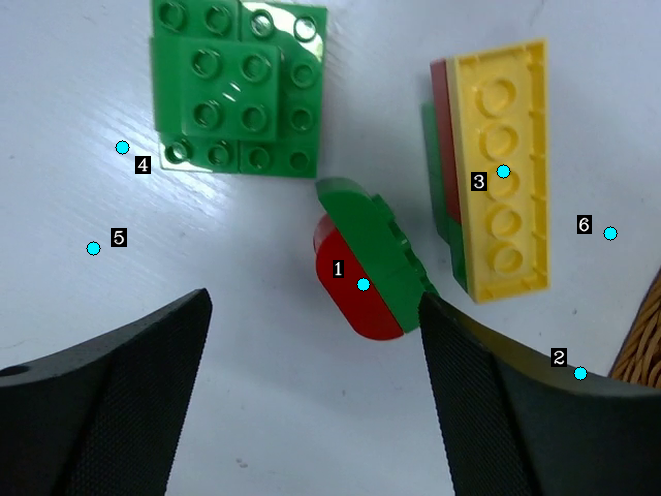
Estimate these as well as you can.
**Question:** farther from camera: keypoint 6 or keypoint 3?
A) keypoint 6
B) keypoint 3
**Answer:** A

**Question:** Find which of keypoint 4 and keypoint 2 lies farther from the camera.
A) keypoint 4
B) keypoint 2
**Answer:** A

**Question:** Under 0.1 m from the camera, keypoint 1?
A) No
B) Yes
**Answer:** A

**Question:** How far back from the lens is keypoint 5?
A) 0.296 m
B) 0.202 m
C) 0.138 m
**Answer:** B

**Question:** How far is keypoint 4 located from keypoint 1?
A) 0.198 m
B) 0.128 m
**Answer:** B

